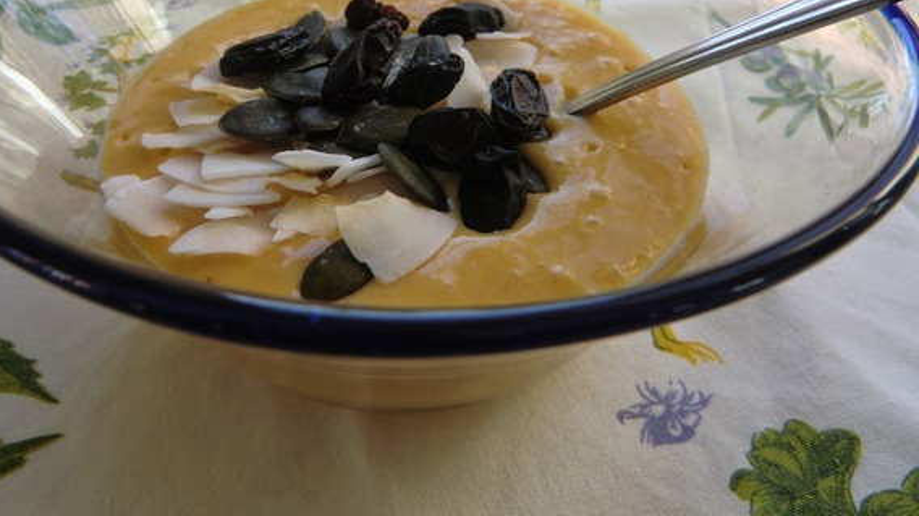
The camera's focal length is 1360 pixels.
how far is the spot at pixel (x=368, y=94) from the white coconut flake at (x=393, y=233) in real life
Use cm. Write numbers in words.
four centimetres
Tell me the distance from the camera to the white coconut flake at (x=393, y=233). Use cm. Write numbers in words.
twenty-two centimetres
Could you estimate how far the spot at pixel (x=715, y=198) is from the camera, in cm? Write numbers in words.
twenty-five centimetres
